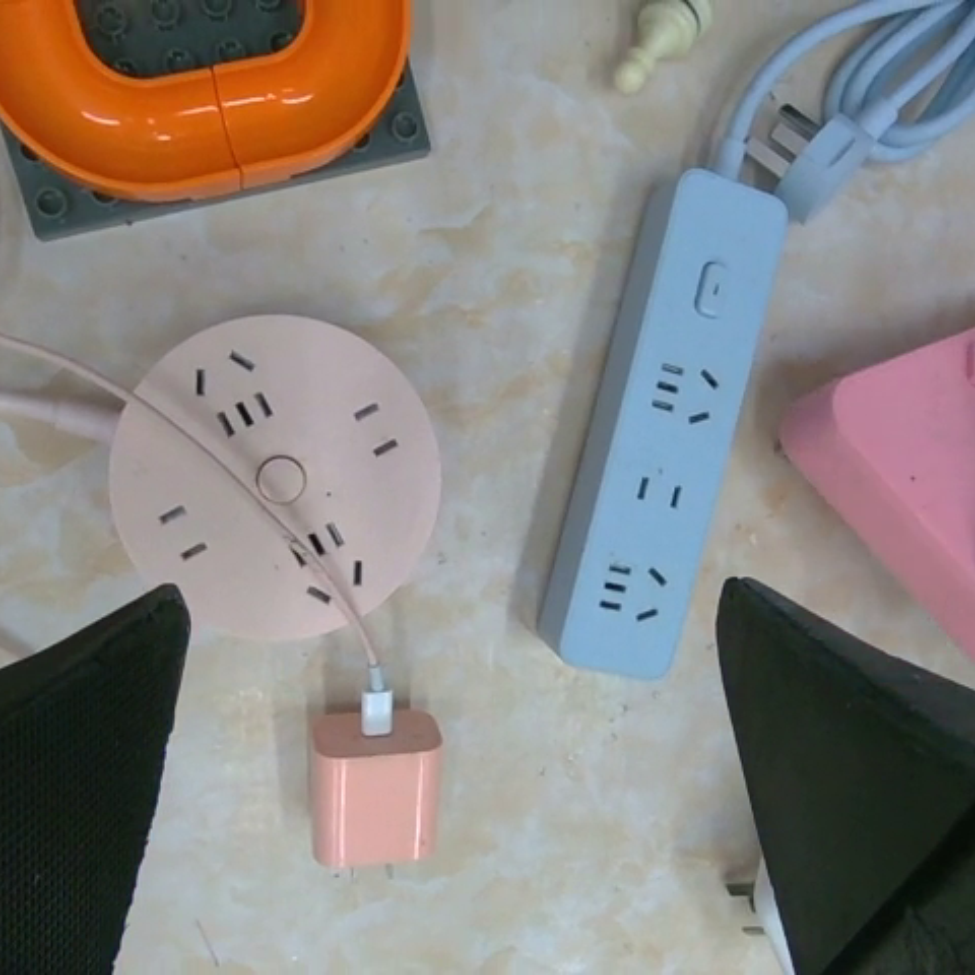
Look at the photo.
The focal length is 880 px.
Operator: To pick up the pink charger, how wide is it across (centimeters)? Format: JSON
Robot: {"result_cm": 4.0}
Operator: Estimate how far from the lens the round pink socket is. [centimeters] Format: JSON
Robot: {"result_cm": 26.6}
Operator: What is the depth value of the pink charger (centimeters)? Format: JSON
Robot: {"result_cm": 28.0}
